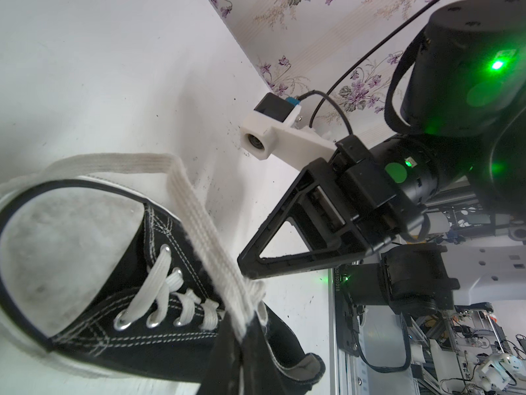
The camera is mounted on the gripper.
<question>How far do you have to raise or lower the gripper, in its own frame, to point straight at the shoe? No need to be exact. Reply in plain English.</question>
<answer>You need 2 cm up.</answer>
<question>Depth reading at the shoe? No need to be exact. Reply in plain English.</question>
<answer>The shoe sits about 10 cm away.</answer>
<question>Is the shoe sitting left or right of the fingertips? Reply in plain English.</question>
<answer>Hmm, left.</answer>
